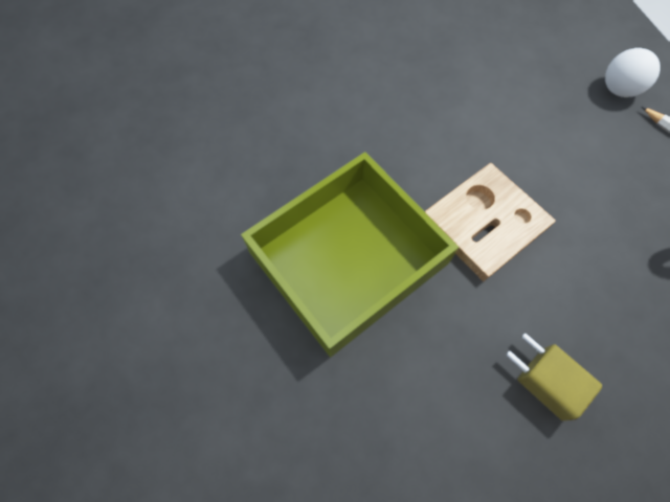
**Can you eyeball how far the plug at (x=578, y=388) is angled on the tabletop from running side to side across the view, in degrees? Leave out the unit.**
46

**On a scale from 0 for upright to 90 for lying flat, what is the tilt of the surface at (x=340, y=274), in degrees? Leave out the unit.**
90

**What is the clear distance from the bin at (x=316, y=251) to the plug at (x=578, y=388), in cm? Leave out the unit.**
8

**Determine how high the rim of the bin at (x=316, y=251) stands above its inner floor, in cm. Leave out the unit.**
3

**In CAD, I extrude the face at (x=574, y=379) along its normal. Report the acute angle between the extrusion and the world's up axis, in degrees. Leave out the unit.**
0

